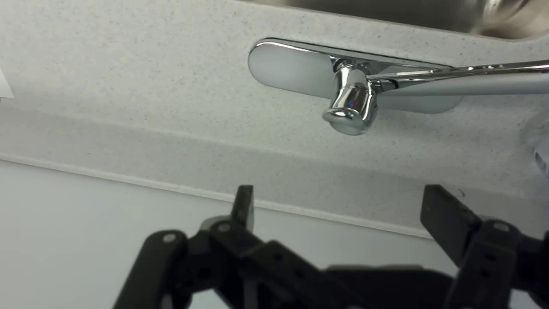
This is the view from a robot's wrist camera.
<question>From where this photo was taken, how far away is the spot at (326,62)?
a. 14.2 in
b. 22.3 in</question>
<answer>a</answer>
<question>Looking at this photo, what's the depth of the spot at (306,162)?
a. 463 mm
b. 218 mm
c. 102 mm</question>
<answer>a</answer>
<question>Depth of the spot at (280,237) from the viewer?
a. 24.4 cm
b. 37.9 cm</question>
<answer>b</answer>
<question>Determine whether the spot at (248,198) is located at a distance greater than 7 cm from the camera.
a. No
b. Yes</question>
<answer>b</answer>
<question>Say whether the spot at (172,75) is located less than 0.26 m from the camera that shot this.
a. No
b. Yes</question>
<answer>a</answer>
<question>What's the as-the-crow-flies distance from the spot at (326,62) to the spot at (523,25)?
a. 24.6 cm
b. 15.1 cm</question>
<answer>a</answer>
